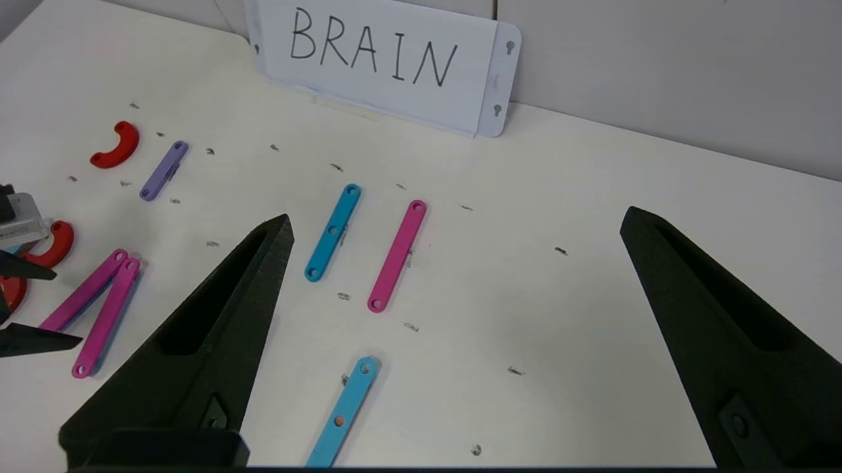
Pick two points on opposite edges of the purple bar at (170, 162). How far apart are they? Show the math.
True size ≈ 8.7 cm
Opposite edges: (144, 200), (185, 142)
Apparent size = √((185 - 144)² + (200 - 142)²) = 71 px
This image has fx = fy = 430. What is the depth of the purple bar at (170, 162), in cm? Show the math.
Distance = focal length × true size / apparent size = 430 × 8.7 / 71 = 52.7 cm
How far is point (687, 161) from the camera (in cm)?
45.0
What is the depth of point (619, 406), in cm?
36.5
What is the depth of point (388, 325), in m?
0.418
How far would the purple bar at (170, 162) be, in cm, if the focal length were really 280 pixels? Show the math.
Distance = focal length × true size / apparent size = 280 × 8.7 / 71 = 34.3 cm
